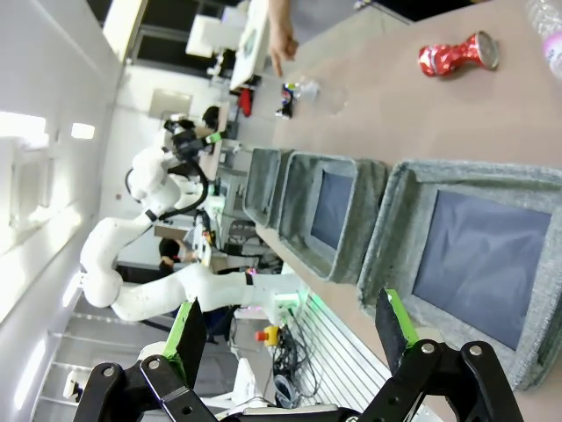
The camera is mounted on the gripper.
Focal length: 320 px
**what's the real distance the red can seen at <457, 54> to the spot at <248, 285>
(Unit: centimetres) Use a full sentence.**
A straight line from the red can seen at <457, 54> to the spot at <248, 285> would be 89 cm long.

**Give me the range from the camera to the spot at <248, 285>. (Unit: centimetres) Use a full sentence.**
The camera sees the spot at <248, 285> at a depth of 104 cm.

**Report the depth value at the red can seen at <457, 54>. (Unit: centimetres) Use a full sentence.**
The distance between the lens and the red can seen at <457, 54> is 35 cm.

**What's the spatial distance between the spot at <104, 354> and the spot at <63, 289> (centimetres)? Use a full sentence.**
The spot at <104, 354> and the spot at <63, 289> are 110 cm apart.

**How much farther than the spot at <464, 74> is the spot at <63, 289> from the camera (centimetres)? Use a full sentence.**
The spot at <63, 289> sits deeper in the scene than the spot at <464, 74>, by 315 cm.

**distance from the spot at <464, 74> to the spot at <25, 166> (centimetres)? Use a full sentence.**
A string stretched from the spot at <464, 74> to the spot at <25, 166> would measure 316 cm.

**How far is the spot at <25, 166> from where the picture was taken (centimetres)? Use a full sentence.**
From where the picture was taken, the spot at <25, 166> is about 222 cm away.

